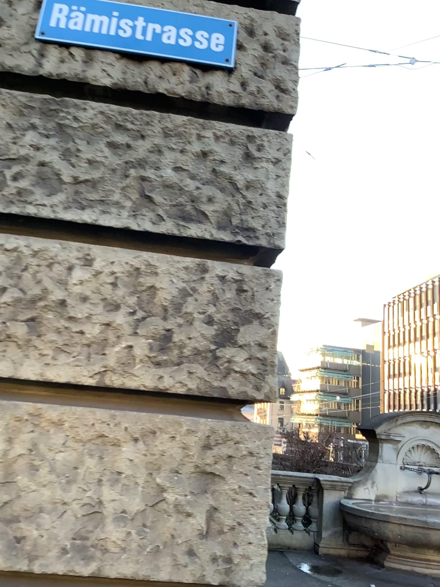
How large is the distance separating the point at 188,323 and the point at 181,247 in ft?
0.90

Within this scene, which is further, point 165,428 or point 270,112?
point 270,112

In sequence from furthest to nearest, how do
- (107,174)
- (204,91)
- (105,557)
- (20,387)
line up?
(204,91), (107,174), (20,387), (105,557)

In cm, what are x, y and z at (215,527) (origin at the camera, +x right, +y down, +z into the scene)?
(-1, 69, 141)

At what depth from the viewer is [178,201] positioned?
164 cm

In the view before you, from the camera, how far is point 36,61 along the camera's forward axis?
5.55 feet

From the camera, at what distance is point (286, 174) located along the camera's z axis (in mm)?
1712

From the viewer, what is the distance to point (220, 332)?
155 centimetres

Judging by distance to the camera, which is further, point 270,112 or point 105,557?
point 270,112

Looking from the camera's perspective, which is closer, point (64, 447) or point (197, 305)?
point (64, 447)

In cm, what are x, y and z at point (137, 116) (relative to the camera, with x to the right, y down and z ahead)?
(-28, -59, 170)

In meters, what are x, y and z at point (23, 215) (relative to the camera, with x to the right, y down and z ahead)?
(-0.63, -0.23, 1.59)

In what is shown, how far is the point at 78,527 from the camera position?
1360mm

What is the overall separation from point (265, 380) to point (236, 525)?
1.39 feet

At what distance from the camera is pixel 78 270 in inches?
60.5

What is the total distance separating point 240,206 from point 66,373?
30.5 inches

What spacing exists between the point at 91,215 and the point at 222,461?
867 millimetres

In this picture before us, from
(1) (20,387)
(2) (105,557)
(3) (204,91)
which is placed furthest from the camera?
(3) (204,91)

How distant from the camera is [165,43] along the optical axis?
175 centimetres

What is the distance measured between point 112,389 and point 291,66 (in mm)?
1315

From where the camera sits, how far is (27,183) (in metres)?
1.59

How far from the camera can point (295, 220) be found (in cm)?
172

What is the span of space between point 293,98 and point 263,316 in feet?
2.67
